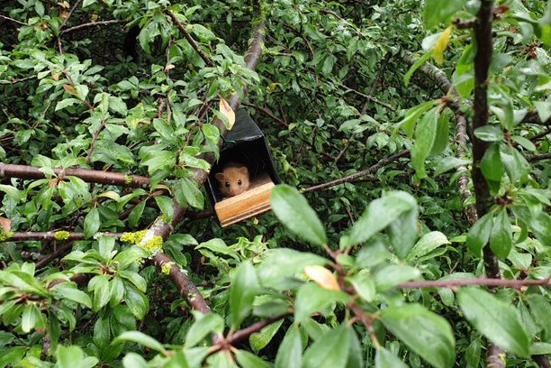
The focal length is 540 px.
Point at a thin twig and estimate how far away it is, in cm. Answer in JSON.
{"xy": [357, 173], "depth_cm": 64.1}
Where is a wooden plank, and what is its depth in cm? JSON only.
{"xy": [244, 205], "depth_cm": 49.9}
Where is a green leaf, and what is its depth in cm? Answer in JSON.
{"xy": [379, 216], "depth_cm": 24.7}
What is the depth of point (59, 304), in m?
0.328
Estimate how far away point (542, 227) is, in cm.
29.7
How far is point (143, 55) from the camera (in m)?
0.824
